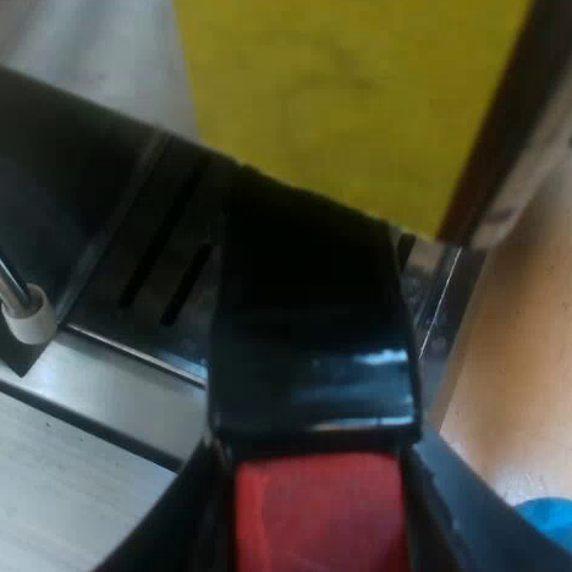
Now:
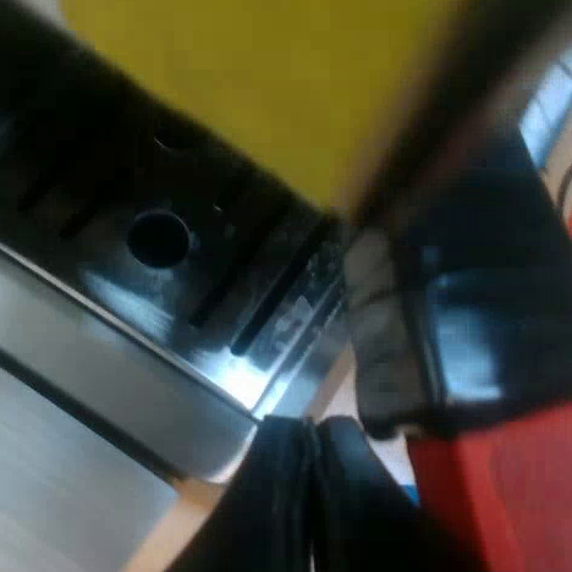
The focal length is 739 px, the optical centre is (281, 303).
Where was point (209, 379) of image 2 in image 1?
hidden
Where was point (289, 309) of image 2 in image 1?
hidden
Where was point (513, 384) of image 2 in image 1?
moved
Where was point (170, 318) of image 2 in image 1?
hidden
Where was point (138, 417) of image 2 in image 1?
hidden
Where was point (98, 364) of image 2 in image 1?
hidden
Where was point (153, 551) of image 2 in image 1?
out of view
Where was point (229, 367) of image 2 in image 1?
hidden
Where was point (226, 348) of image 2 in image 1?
hidden
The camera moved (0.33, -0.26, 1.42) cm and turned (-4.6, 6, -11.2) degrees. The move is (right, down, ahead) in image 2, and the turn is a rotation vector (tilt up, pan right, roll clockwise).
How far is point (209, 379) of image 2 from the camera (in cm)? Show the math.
Match in image 1: hidden, so can't triangulate
Depth ≈ 22.2 cm
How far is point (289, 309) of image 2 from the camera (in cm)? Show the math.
Match in image 1: hidden, so can't triangulate
Depth ≈ 23.2 cm
